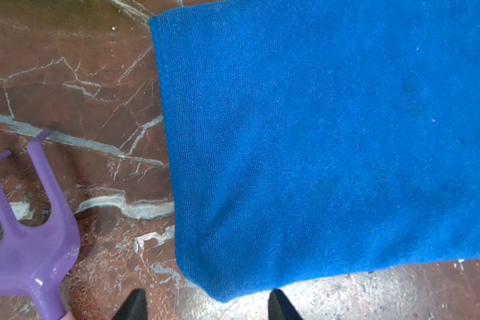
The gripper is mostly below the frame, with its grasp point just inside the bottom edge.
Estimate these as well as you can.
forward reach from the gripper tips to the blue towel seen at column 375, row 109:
10.4 centimetres
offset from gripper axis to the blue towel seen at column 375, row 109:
right: 11.1 centimetres, up: 3.5 centimetres
